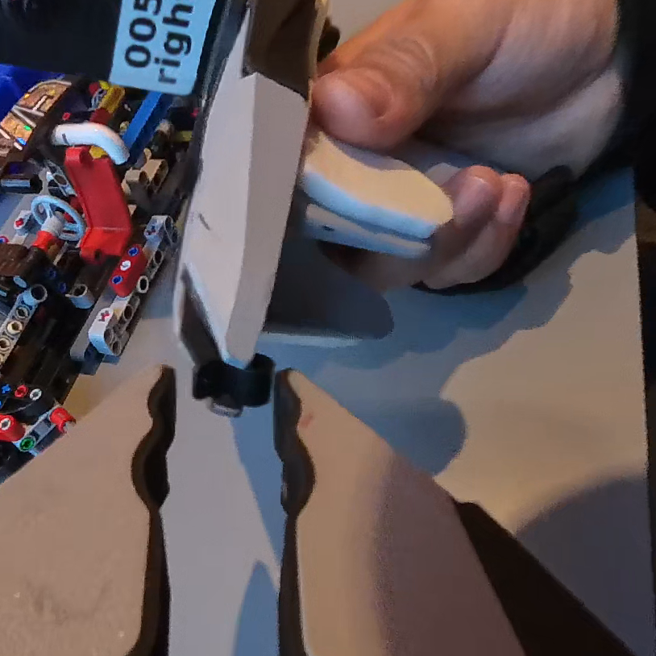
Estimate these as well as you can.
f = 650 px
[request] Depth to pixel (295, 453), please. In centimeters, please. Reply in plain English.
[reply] Pixel (295, 453) sits 10.3 cm from the camera.
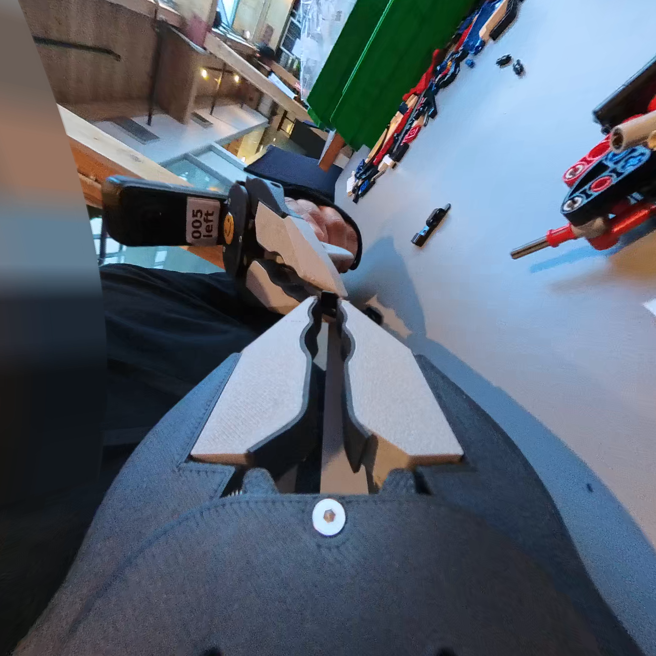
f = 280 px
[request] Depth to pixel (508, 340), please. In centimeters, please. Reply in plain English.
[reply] Pixel (508, 340) sits 12.5 cm from the camera.
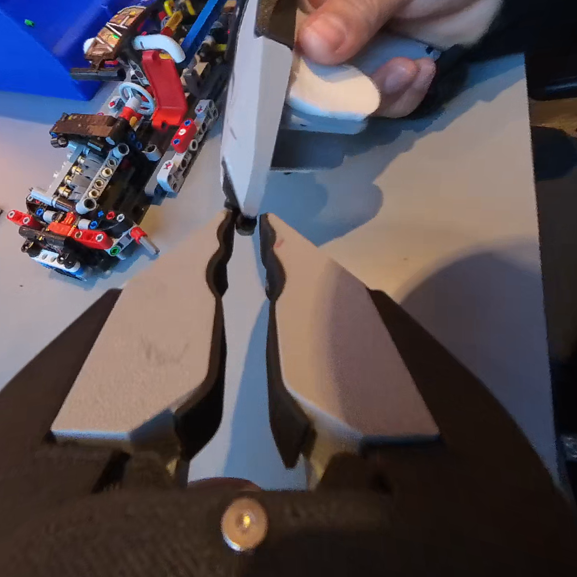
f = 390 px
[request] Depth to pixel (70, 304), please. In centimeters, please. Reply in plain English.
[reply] Pixel (70, 304) sits 22.8 cm from the camera.
